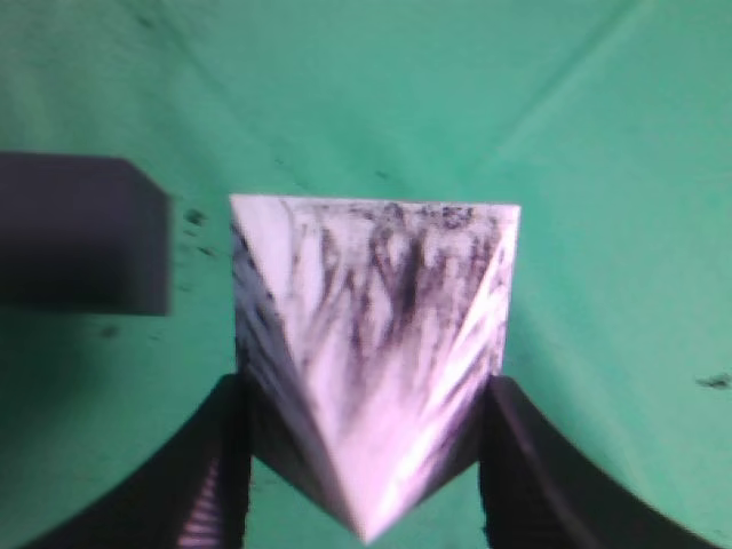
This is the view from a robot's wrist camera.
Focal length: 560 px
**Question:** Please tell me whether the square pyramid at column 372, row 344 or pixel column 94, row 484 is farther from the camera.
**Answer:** Pixel column 94, row 484

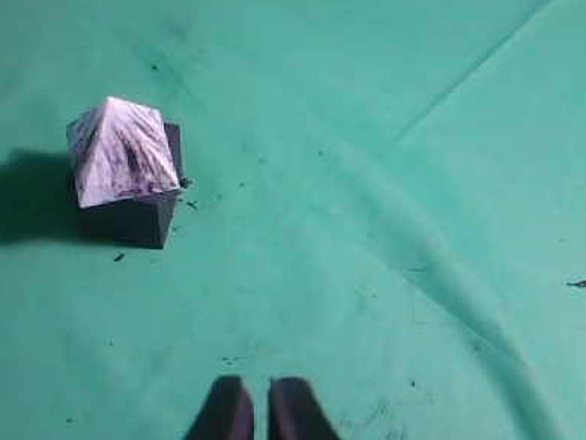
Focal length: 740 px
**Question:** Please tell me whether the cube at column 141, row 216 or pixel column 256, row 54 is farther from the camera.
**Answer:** Pixel column 256, row 54

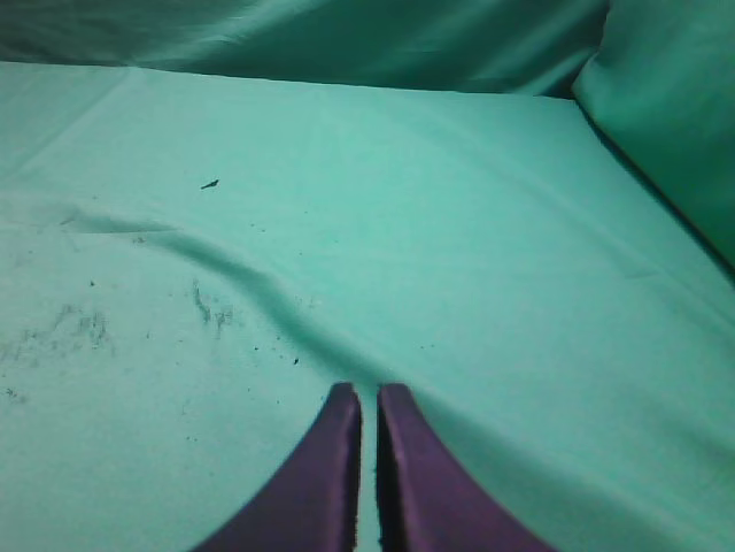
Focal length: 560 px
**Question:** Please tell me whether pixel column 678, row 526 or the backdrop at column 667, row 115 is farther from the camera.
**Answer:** The backdrop at column 667, row 115

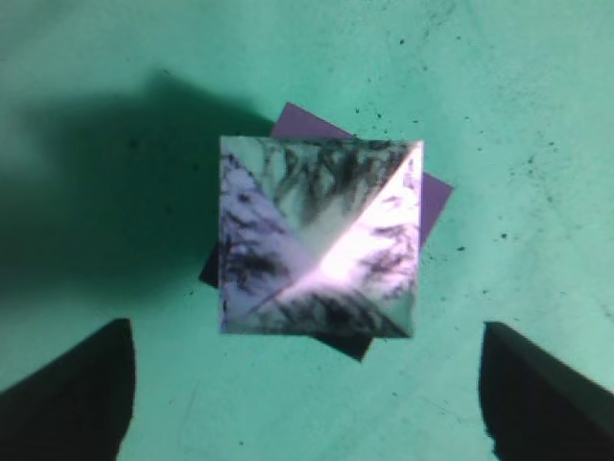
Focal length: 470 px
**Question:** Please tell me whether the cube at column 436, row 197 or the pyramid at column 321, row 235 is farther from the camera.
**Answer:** The cube

